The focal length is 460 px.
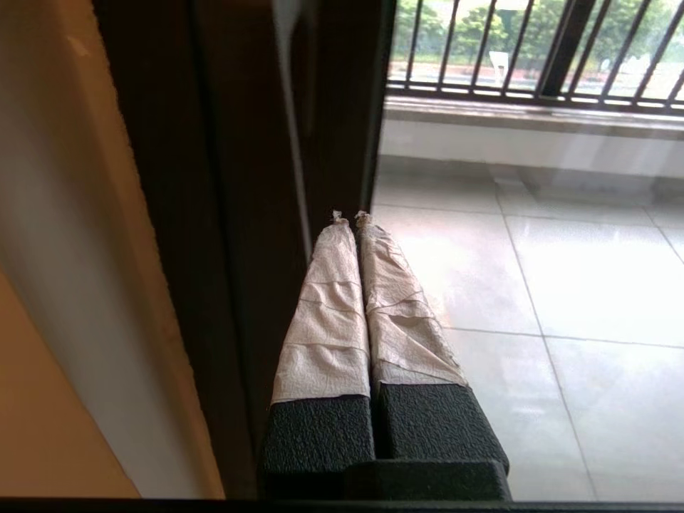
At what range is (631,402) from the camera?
1303mm

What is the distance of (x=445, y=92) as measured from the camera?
2.007 meters

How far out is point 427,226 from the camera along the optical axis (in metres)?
1.785

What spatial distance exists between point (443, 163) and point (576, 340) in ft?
2.996

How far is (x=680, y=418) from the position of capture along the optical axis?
1282 mm

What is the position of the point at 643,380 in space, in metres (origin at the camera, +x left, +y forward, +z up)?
(-0.855, 1.357, -0.355)

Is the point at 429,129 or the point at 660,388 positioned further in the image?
the point at 429,129

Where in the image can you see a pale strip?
[288,107]

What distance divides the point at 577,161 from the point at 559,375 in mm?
1047

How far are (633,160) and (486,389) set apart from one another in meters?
1.286

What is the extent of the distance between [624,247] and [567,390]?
0.714 meters

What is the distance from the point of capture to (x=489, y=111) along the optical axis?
6.398ft

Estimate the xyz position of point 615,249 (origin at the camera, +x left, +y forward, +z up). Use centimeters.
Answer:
(-99.3, 173.6, 2.4)

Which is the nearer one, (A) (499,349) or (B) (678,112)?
(A) (499,349)

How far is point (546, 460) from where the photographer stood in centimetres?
117.1

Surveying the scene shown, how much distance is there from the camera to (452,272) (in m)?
1.625

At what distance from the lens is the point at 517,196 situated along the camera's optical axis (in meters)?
1.927
